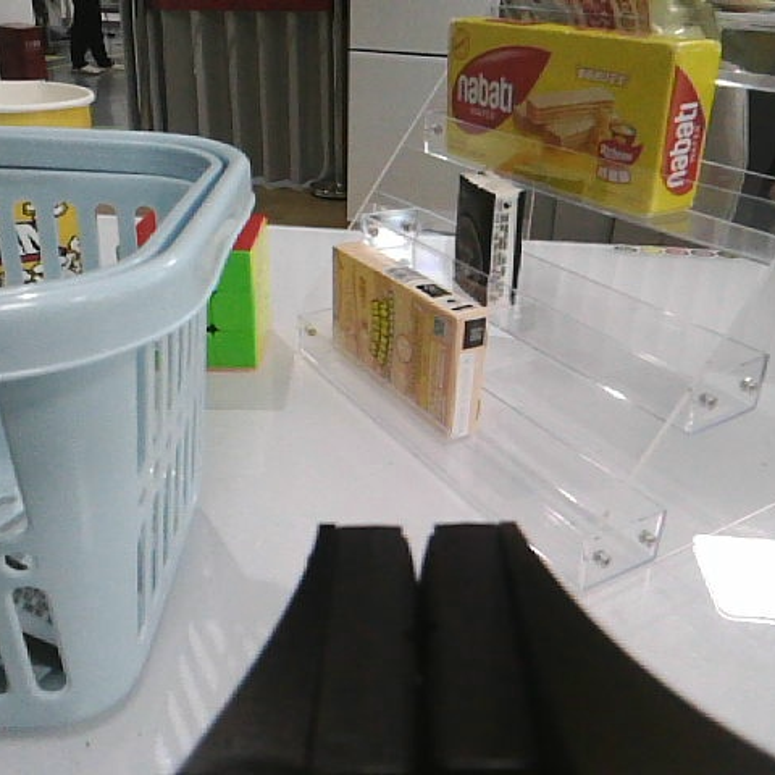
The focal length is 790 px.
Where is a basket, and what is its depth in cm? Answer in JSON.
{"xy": [47, 396], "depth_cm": 21.3}
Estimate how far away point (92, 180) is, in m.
0.381
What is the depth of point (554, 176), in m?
0.494
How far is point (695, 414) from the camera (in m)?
0.369
